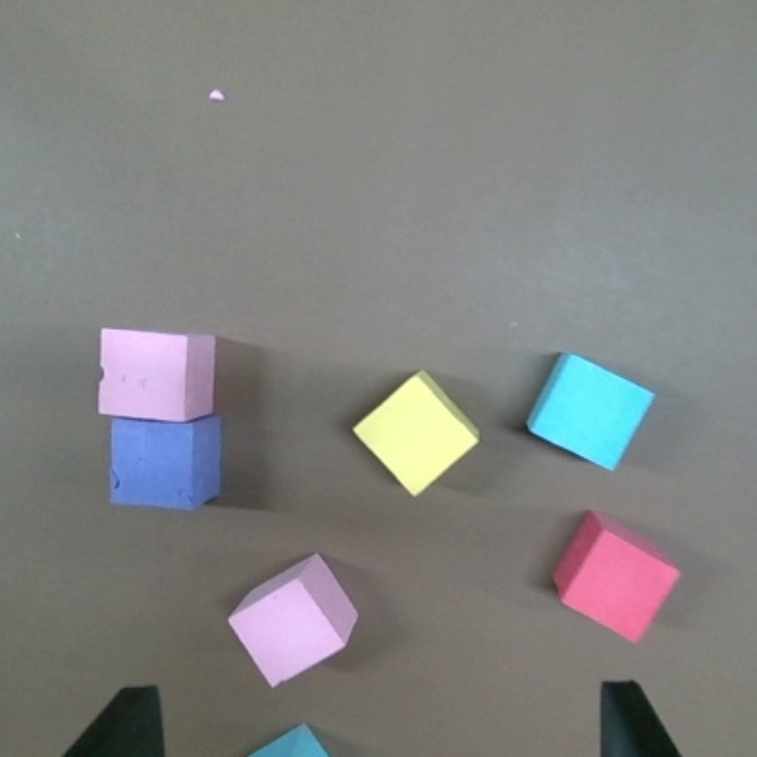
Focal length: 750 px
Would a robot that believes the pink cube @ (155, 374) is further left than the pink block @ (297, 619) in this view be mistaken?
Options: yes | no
no
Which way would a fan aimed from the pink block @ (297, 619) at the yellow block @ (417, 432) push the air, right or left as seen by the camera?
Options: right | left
right
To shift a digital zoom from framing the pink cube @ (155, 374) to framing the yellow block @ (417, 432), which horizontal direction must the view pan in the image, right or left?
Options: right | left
right
